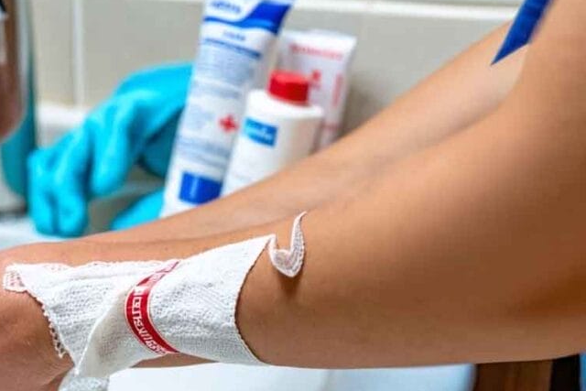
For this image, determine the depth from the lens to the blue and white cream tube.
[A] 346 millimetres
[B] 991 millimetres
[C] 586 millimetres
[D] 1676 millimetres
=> [B]
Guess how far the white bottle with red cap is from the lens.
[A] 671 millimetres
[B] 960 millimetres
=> [B]
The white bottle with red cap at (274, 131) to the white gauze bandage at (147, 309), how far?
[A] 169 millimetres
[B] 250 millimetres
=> [B]
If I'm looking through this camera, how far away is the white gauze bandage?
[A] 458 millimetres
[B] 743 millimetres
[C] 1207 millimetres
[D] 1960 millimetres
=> [B]
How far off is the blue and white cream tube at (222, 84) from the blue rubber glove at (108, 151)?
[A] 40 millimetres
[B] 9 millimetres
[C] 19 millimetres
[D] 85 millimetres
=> [D]
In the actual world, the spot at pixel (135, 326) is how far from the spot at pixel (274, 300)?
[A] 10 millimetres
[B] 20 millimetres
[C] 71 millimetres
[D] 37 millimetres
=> [C]
